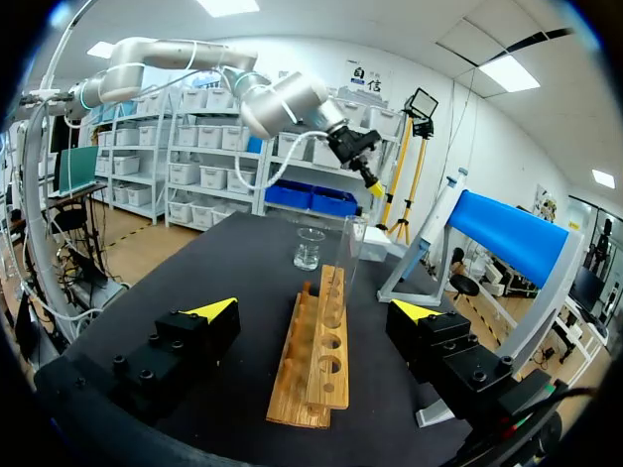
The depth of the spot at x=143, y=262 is 1416 millimeters.
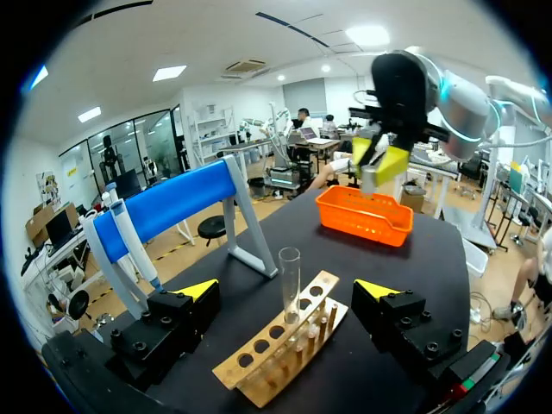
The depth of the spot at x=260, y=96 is 4965 millimeters.
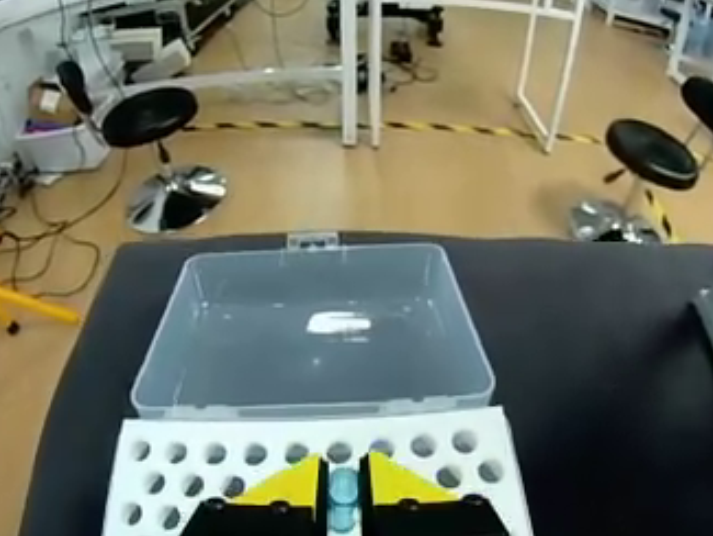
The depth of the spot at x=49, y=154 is 1629 millimeters.
